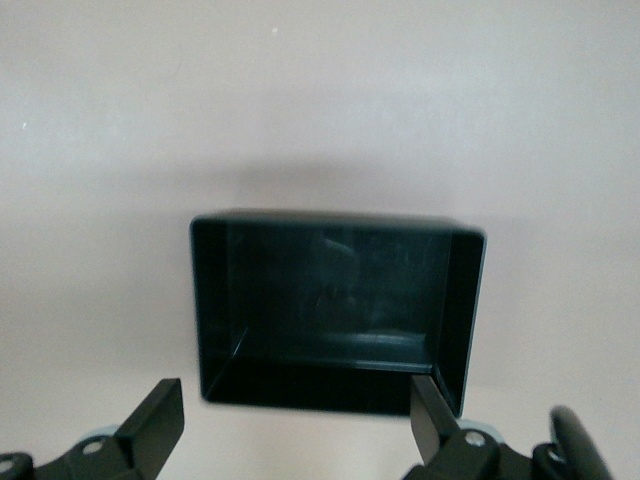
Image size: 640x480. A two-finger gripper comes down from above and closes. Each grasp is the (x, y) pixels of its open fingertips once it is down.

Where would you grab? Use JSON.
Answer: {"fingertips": [[260, 228], [262, 207]]}

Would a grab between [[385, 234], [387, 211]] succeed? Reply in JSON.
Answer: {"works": true}

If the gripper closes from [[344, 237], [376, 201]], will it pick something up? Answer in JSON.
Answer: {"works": true}

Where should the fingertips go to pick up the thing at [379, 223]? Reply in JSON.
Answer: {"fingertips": [[367, 210], [367, 231]]}

